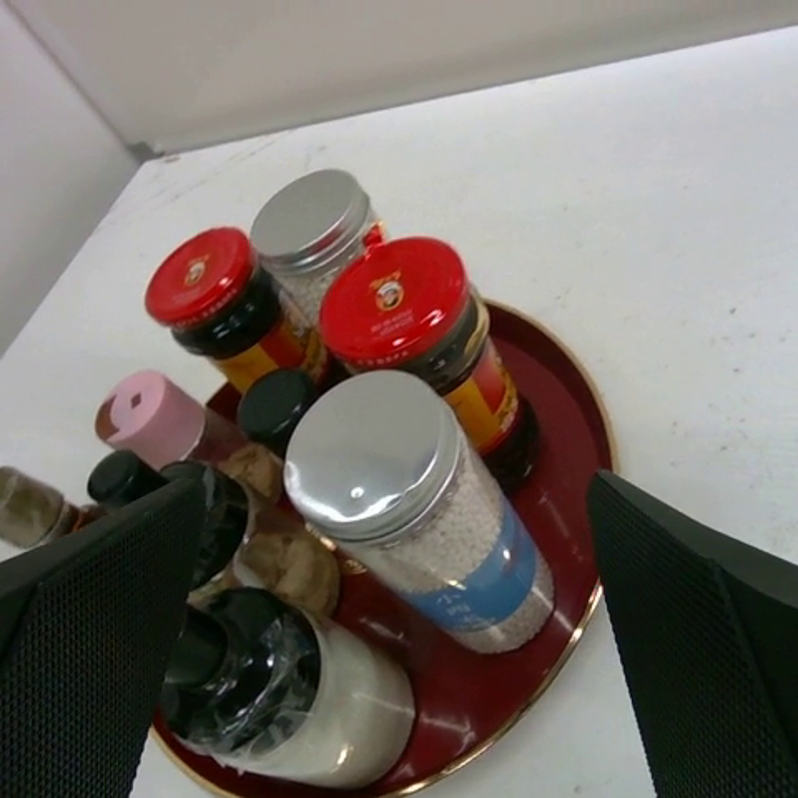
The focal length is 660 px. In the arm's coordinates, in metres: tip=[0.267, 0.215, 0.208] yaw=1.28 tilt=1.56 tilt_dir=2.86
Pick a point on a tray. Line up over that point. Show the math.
Tray: at (472, 697)
Spot straight below the gripper: (582, 698)
Gap right in the picture ≈ -0.047 m
Gap up in the picture ≈ 0.005 m
Picture right, in the arm's axes = (cos(yaw), sin(yaw)) = (cos(1.28), sin(1.28)) = (0.287, 0.958)
Picture up, in the arm's axes = (-sin(yaw), cos(yaw)) = (-0.958, 0.287)
Move = gap right × picture right + gap up × picture up = -0.047 × (0.287, 0.958) + 0.005 × (-0.958, 0.287) = (-0.018, -0.044) m
New position = tip + move = (0.267, 0.215) + (-0.018, -0.044) = (0.249, 0.171) m
Length of the move = √((-0.018)² + (-0.044)²) = 0.048 m
Already lined up (within 0.02 m)? 0.048 ≥ 0.02, so no
